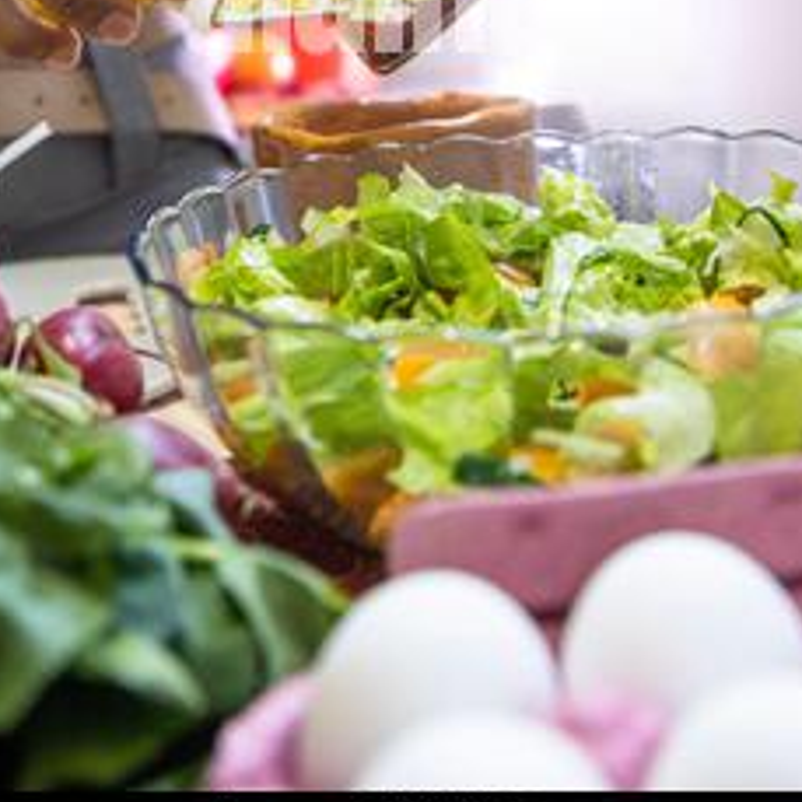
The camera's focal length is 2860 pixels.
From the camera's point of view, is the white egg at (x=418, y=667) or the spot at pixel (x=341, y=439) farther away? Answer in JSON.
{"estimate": "spot at pixel (x=341, y=439)"}
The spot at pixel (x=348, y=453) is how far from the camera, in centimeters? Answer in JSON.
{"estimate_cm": 78.3}
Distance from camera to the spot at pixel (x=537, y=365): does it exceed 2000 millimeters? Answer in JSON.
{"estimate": false}
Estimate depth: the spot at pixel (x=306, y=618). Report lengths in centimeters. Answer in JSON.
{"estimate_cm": 66.4}
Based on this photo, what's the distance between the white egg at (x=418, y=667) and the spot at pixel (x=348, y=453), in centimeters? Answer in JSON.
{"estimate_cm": 18.7}
